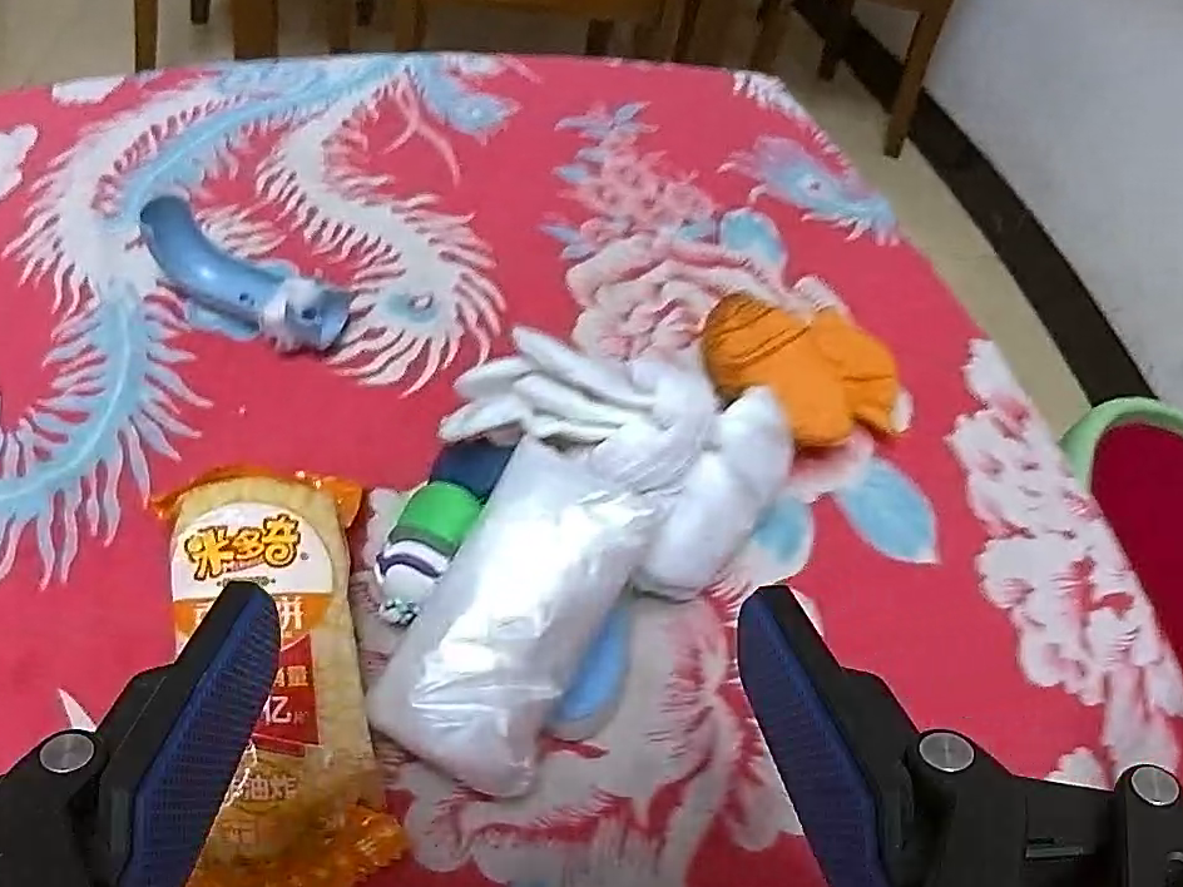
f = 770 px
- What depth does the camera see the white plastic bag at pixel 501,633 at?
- About 0.140 meters.
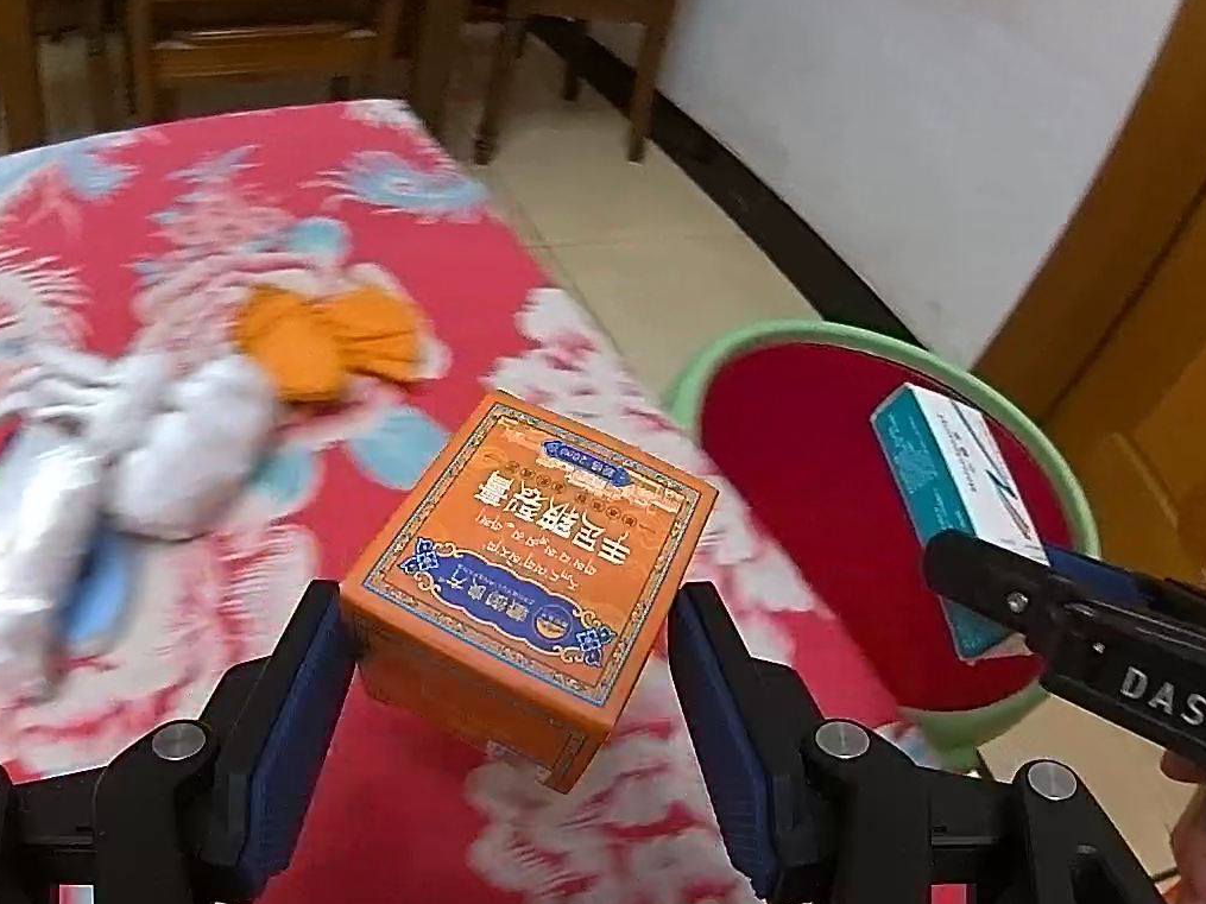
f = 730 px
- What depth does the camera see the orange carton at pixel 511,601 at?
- About 0.105 meters.
